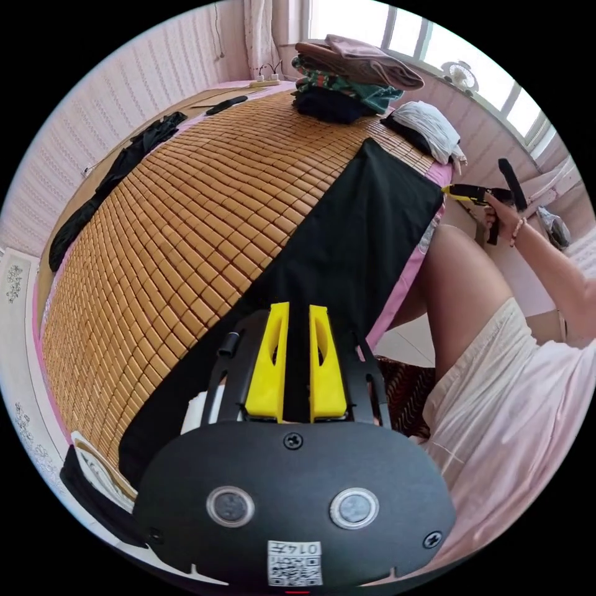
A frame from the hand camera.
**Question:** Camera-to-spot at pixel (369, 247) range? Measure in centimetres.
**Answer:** 33.7 centimeters

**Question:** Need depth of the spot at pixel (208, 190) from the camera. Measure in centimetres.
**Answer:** 38.0 centimeters

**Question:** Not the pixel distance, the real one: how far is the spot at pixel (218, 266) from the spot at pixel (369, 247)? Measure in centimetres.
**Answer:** 31.0 centimeters

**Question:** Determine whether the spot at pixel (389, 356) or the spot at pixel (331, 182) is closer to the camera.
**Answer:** the spot at pixel (331, 182)

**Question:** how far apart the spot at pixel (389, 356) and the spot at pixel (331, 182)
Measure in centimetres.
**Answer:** 95.0 centimeters

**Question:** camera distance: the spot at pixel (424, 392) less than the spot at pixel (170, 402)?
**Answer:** no

